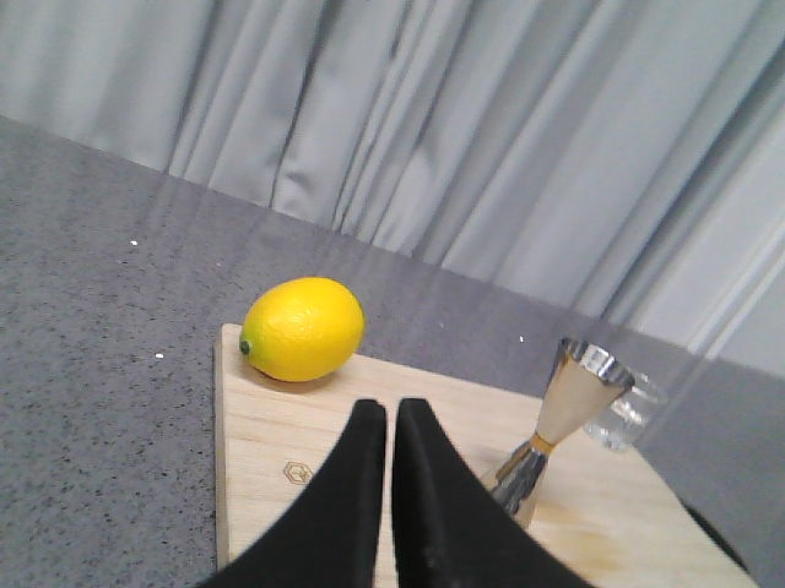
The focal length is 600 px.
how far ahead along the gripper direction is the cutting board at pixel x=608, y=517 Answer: 24.2 centimeters more.
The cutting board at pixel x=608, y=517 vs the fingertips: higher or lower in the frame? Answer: The cutting board at pixel x=608, y=517 is lower in the frame.
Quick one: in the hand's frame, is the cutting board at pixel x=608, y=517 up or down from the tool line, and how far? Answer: The gripper should go 24.3 centimeters down.
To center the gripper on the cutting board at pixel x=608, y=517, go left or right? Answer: My answer: right.
